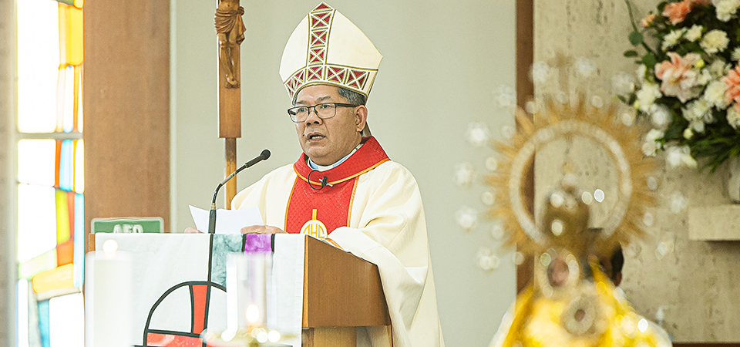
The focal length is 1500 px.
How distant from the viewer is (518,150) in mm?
2527

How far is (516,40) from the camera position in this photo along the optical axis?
26.1ft

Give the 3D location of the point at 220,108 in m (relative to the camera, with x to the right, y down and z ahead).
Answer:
(-0.52, -0.22, 5.19)

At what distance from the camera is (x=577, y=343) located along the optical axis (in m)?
2.34

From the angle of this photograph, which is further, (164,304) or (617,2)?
(617,2)

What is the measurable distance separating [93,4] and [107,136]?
69 centimetres

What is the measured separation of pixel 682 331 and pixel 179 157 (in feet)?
9.21

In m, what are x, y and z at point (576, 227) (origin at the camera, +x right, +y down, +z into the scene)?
(0.32, 0.08, 2.33)

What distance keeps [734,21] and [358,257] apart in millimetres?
3285

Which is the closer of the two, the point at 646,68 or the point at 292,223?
the point at 292,223

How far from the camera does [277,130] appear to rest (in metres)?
8.19

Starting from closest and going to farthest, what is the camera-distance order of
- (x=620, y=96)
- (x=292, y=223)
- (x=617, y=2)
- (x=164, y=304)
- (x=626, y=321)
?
(x=626, y=321) → (x=164, y=304) → (x=292, y=223) → (x=620, y=96) → (x=617, y=2)

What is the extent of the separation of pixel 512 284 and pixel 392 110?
1.13 m

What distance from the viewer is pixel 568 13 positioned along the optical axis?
7.77m

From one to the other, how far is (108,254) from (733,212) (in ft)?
18.0

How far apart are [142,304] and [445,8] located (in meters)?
4.60

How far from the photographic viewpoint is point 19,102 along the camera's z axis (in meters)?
8.43

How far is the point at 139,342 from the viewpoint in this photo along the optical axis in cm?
371

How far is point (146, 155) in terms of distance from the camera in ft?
25.8

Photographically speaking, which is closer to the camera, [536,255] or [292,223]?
[536,255]

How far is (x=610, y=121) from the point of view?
95.5 inches

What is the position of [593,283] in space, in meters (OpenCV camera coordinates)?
(0.35, 0.17, 2.36)

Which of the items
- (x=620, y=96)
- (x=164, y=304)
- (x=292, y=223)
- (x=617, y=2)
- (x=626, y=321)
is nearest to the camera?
(x=626, y=321)
